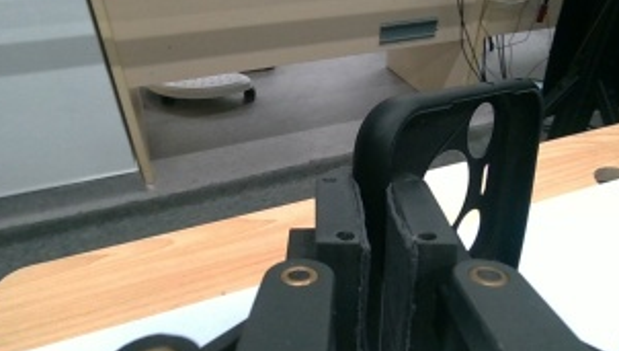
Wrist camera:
The camera is separated from the spot at (97, 212) by 1.3 metres.
Out of the spot at (290, 50) and the spot at (253, 81), closest to the camera is the spot at (290, 50).
In this image, the depth of the spot at (378, 46) is roughly 1.5 metres.
The spot at (85, 11) lies at roughly 1.1 metres from the camera.
The distance between the lens and the spot at (226, 282) is 0.3 metres.
From the spot at (85, 11) to the spot at (226, 282) it is 1.0 metres.
The estimated distance from the spot at (290, 50) to the spot at (378, 46) is 0.3 metres.
